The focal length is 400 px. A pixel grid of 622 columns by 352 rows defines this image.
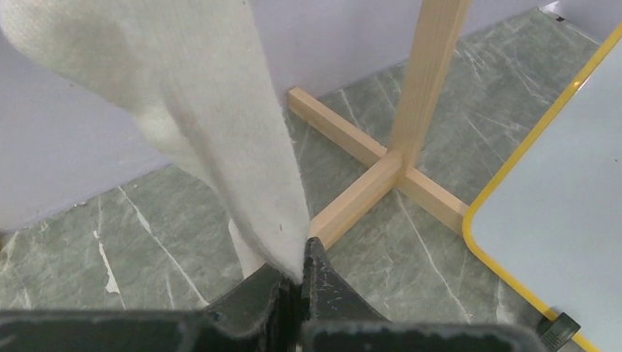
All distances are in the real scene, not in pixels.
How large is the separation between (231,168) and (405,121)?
239mm

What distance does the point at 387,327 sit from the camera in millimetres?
33

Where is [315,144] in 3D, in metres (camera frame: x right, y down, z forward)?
(0.004, -0.030, 0.391)

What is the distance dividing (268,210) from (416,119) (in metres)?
0.222

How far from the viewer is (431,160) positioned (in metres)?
0.380

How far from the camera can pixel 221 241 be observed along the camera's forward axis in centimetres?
32.6

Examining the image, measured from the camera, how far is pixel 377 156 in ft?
1.152

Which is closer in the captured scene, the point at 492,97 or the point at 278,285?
the point at 278,285

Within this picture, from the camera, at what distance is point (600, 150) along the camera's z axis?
0.805 ft

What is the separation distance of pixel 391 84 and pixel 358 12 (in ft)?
0.298

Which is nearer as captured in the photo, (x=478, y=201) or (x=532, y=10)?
(x=478, y=201)

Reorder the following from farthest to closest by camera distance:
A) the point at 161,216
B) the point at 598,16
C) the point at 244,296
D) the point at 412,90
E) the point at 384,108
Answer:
the point at 598,16 → the point at 384,108 → the point at 161,216 → the point at 412,90 → the point at 244,296

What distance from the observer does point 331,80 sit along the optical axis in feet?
1.409

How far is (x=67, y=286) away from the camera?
0.988 feet

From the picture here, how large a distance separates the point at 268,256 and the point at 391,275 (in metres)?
0.228

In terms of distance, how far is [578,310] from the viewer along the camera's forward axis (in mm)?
252

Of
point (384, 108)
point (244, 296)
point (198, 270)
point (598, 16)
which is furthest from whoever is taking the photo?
point (598, 16)

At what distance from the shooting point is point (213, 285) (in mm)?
302

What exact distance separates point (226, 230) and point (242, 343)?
299 millimetres

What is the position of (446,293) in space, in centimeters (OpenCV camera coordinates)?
(10.3, 8.9, 29.8)

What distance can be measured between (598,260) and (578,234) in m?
0.019

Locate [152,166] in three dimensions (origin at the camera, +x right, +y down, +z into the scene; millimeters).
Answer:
(-145, -9, 369)

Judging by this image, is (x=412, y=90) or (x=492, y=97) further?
(x=492, y=97)
